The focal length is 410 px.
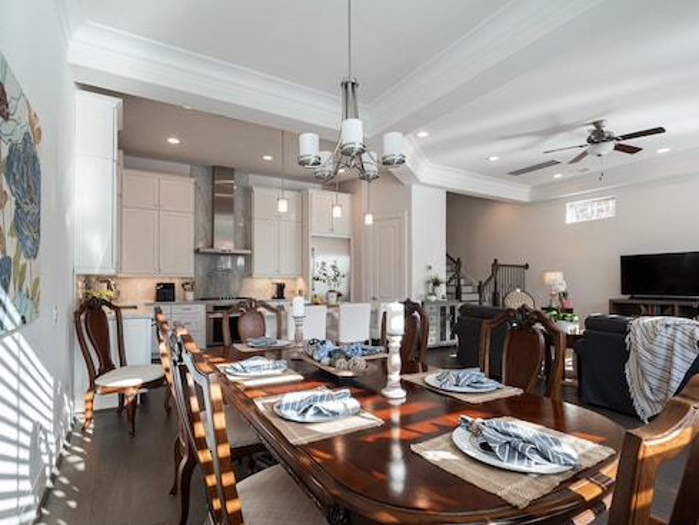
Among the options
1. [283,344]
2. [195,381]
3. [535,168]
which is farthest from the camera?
[535,168]

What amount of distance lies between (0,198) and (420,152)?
5241 millimetres

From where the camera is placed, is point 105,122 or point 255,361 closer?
point 255,361

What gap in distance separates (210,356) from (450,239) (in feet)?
27.9

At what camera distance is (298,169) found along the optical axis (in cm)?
699

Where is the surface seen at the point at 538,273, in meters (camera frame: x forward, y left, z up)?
(8.52, -3.86, -0.23)

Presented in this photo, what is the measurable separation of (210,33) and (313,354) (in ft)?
8.14

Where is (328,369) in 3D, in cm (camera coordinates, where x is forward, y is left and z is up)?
(209, 11, -54)

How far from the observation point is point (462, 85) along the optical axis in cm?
330

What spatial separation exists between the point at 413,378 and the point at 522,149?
4880 mm

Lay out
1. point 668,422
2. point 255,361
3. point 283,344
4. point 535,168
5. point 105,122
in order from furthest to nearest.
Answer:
point 535,168
point 105,122
point 283,344
point 255,361
point 668,422

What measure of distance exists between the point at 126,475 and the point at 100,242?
6.30 ft

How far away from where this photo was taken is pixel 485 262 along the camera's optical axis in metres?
9.57

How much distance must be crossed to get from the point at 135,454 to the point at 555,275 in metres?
6.42

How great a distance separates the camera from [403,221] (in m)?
6.79

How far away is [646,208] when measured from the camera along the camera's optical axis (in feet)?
23.0

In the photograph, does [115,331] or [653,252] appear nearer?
[115,331]

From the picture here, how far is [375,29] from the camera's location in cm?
297

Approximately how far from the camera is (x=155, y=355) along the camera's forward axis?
562cm

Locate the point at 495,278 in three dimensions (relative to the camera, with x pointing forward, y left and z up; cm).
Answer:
(857, -300, -32)

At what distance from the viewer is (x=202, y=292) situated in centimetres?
671

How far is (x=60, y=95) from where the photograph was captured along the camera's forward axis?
2.67 meters

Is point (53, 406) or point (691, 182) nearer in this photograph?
point (53, 406)
